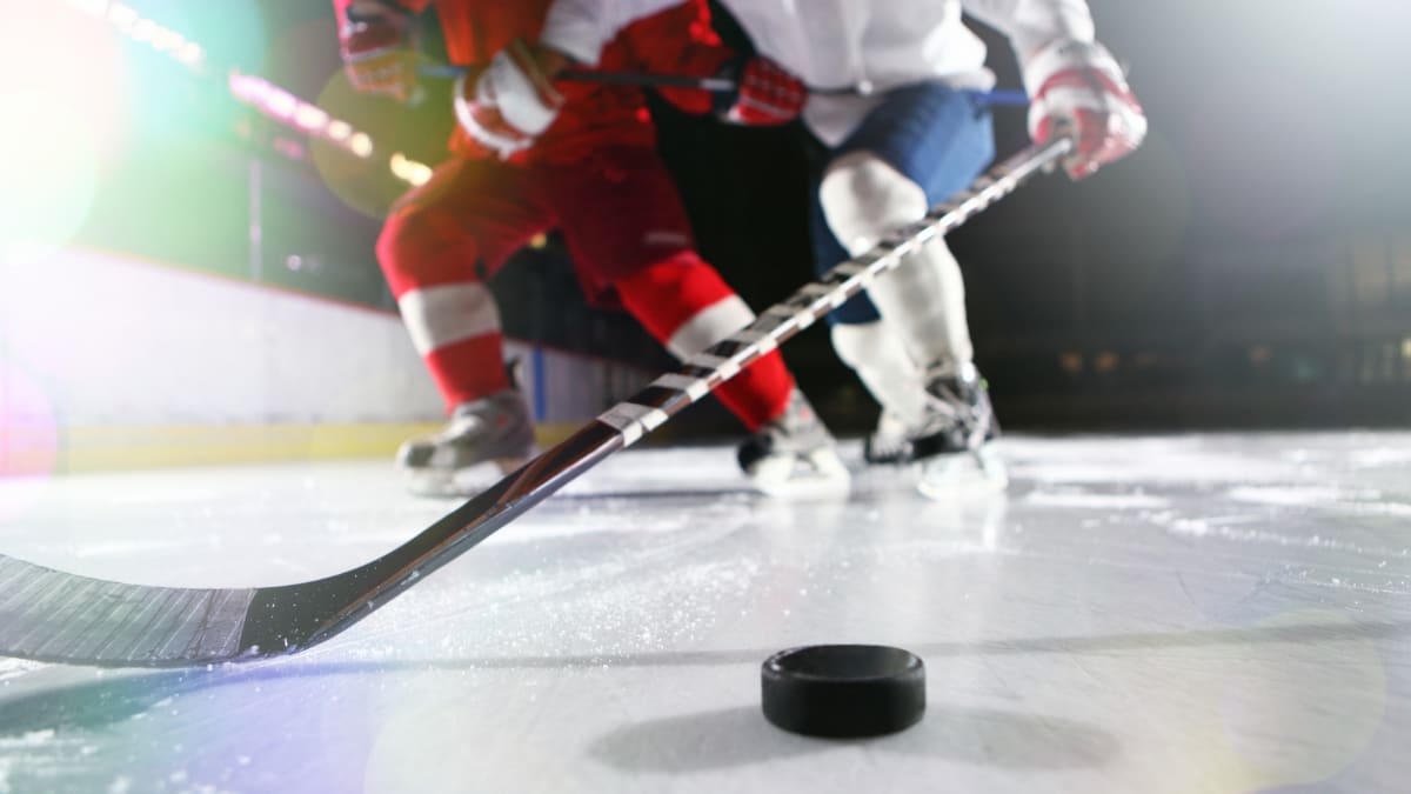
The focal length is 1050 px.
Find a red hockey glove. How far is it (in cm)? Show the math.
Pixel: (1084, 104)
Edges: (1044, 48), (1121, 157)
Size in pixels = √((1121 − 1044)² + (157 − 48)²) = 133 px
Actual size ≈ 23.8 cm
Distance from the camera = focal length × actual size ÷ size in pixels = 1050 × 23.8 ÷ 133 = 187.9 cm
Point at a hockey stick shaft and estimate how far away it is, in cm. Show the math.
Pixel: (669, 398)
Edges: (252, 640), (1064, 138)
Size in pixels = √((1064 − 252)² + (640 − 138)²) = 955 px
Actual size ≈ 107.8 cm
Distance from the camera = focal length × actual size ÷ size in pixels = 1050 × 107.8 ÷ 955 = 118.5 cm
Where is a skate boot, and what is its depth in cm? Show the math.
Pixel: (470, 447)
Edges: (407, 484), (528, 414)
Size in pixels = √((528 − 407)² + (484 − 414)²) = 140 px
Actual size ≈ 27.7 cm
Distance from the camera = focal length × actual size ÷ size in pixels = 1050 × 27.7 ÷ 140 = 207.8 cm
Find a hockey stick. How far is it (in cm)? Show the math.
Pixel: (713, 84)
Edges: (416, 67), (1025, 100)
Size in pixels = √((1025 − 416)² + (100 − 67)²) = 610 px
Actual size ≈ 126.2 cm
Distance from the camera = focal length × actual size ÷ size in pixels = 1050 × 126.2 ÷ 610 = 217.2 cm
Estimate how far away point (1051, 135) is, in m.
1.91
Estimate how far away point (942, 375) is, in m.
1.91
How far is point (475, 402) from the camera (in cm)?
211.1
